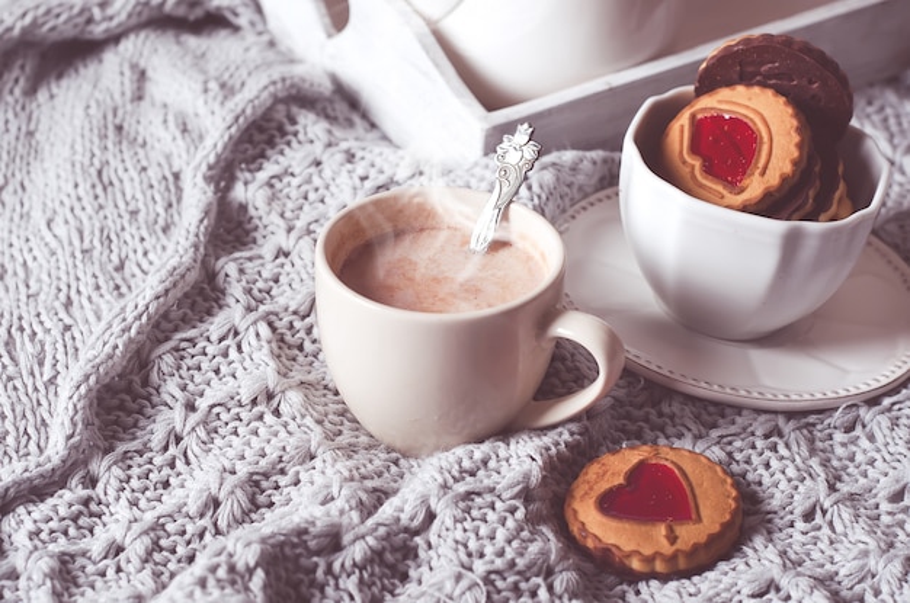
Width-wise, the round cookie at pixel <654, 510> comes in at 0.064 m.
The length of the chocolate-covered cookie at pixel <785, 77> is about 0.059 m.
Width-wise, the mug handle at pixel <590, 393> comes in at 0.031 m.
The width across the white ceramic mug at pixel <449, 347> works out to 0.100 m.
